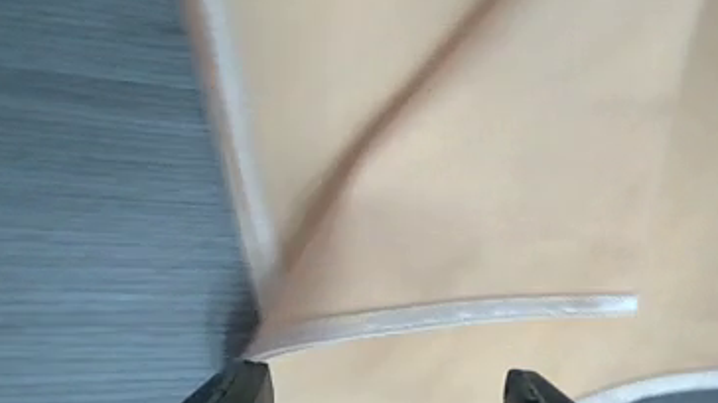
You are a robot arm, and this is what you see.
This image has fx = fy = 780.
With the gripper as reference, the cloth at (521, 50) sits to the right.
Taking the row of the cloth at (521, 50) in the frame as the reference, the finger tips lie below it.
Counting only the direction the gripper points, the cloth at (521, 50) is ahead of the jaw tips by 0.135 m.
